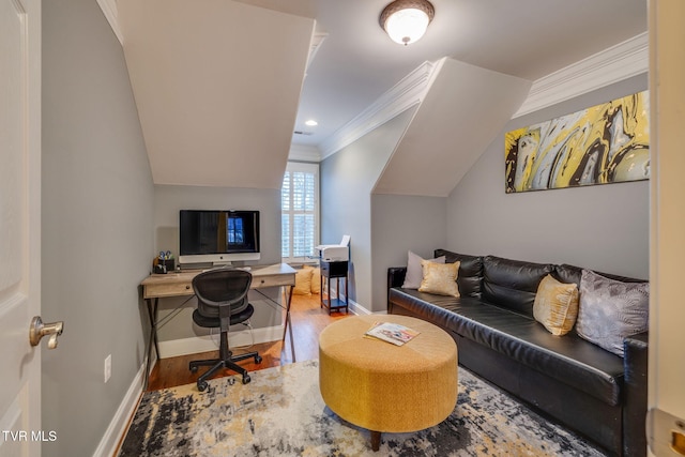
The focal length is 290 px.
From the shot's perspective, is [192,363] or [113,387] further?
[192,363]

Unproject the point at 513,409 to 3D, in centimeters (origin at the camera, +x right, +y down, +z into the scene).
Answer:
(114, 121, 192)

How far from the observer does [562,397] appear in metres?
1.74

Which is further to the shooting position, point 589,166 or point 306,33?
point 589,166

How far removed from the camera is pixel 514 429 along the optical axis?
1.74 metres

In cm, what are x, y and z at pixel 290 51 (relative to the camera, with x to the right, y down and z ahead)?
(-37, -124, 203)

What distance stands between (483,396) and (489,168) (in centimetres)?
239

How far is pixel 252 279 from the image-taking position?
249cm

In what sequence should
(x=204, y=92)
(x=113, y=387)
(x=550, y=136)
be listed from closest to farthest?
(x=113, y=387) < (x=204, y=92) < (x=550, y=136)

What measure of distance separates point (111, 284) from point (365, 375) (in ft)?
5.07

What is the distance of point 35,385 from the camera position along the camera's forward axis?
71 cm

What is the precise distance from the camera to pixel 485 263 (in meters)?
3.08

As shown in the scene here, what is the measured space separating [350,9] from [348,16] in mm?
71

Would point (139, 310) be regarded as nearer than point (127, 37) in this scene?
No

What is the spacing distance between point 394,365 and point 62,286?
1.54 m

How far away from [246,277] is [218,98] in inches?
55.5

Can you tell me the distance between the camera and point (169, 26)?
180cm

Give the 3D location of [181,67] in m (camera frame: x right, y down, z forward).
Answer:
(-1.12, -1.12, 2.00)

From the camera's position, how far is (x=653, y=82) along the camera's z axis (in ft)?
1.17

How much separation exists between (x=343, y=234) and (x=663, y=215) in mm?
4042

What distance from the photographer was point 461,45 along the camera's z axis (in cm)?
225

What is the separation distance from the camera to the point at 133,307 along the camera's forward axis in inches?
81.8

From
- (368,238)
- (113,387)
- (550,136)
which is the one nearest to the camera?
(113,387)
